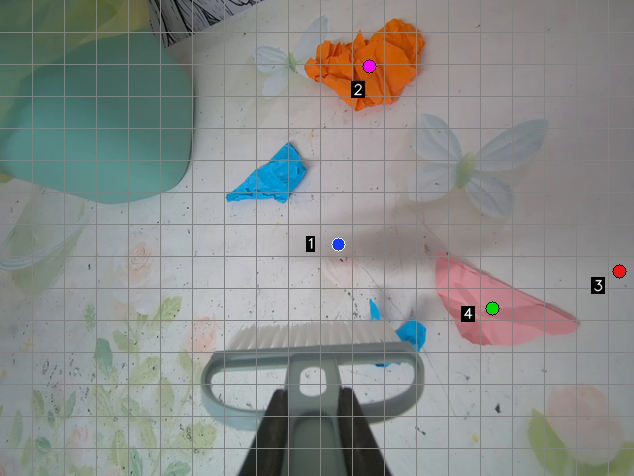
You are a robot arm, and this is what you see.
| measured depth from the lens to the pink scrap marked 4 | 21 centimetres |
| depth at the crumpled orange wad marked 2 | 28 centimetres |
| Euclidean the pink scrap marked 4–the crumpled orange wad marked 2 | 25 centimetres |
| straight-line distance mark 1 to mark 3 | 21 centimetres |
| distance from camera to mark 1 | 27 centimetres |
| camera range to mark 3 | 19 centimetres |
